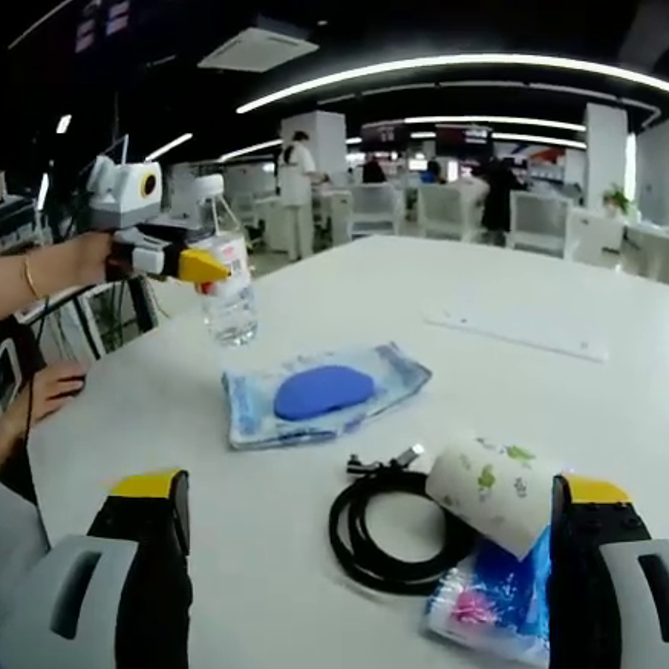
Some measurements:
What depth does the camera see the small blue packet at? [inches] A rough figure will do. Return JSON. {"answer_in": 5}
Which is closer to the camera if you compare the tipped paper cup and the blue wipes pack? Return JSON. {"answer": "tipped paper cup"}
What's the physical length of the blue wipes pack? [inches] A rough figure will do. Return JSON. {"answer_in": 8}
